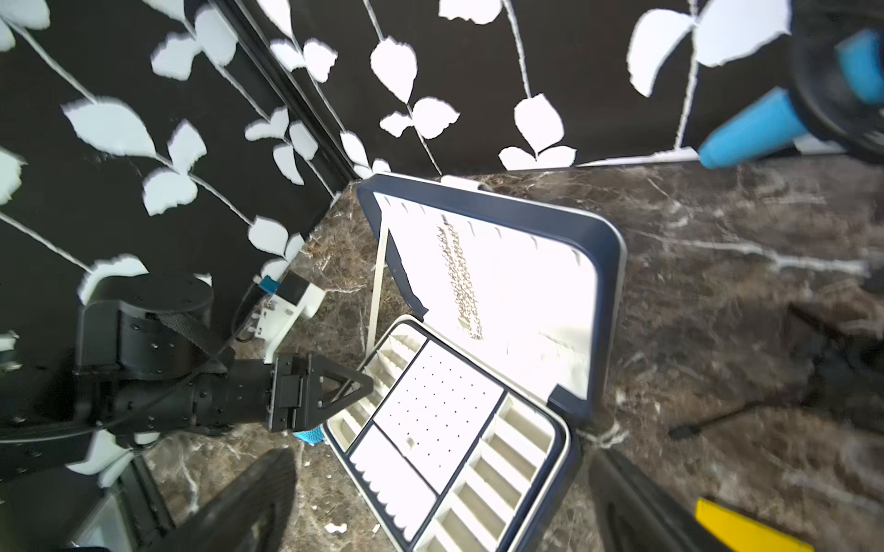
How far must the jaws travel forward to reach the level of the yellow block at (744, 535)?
2.4 in
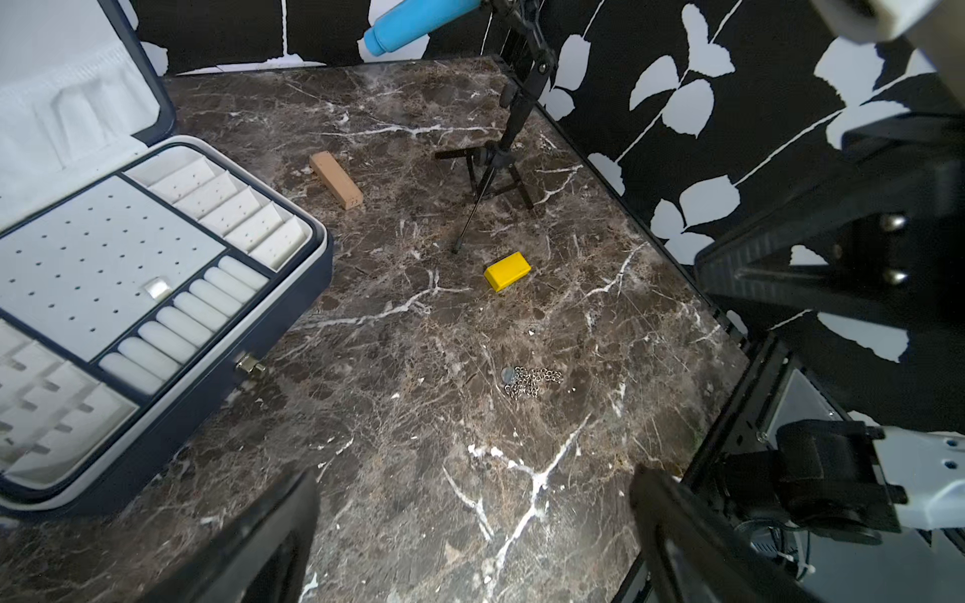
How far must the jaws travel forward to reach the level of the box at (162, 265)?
6.5 in
